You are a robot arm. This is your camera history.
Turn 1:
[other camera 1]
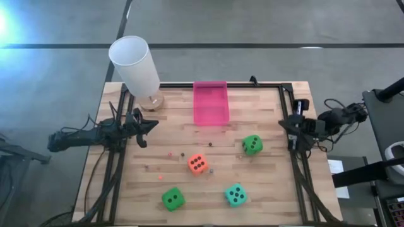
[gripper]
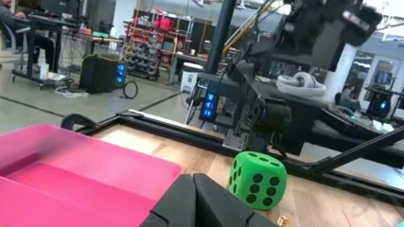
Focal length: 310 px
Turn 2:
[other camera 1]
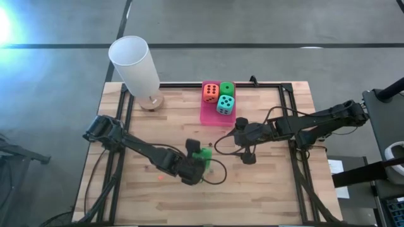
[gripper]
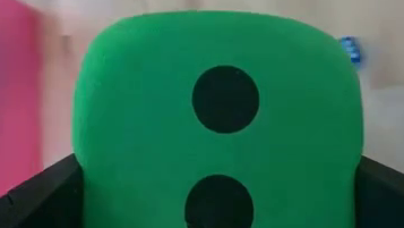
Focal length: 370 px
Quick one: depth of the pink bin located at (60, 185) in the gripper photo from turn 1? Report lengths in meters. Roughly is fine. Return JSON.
{"value_m": 0.4}
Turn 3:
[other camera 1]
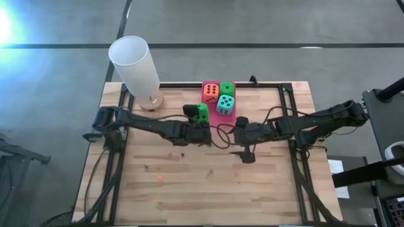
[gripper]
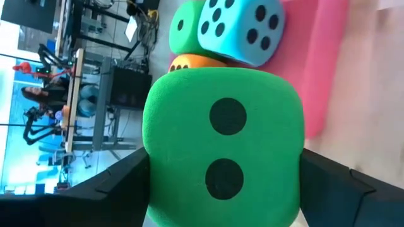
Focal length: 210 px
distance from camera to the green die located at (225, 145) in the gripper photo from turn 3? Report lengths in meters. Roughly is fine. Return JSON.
{"value_m": 0.1}
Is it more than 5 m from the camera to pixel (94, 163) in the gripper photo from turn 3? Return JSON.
{"value": false}
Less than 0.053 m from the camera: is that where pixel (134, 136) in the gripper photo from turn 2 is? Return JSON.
{"value": false}
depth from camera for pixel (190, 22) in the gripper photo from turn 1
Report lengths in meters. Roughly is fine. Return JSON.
{"value_m": 4.9}
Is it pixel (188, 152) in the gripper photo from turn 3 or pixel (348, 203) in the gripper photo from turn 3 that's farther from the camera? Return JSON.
{"value": "pixel (188, 152) in the gripper photo from turn 3"}
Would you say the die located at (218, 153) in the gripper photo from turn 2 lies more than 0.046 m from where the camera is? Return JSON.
{"value": true}
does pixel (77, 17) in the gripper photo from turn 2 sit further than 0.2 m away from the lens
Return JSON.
{"value": true}
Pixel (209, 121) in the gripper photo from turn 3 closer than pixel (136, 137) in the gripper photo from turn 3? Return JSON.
{"value": true}
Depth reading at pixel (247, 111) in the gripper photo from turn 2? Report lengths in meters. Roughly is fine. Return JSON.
{"value_m": 0.1}
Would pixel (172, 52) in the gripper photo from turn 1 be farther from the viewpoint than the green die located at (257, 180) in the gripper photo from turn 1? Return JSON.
{"value": true}
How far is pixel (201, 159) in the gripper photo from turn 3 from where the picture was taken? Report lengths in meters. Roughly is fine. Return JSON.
{"value_m": 0.1}
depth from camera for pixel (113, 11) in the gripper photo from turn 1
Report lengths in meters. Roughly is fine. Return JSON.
{"value_m": 4.9}
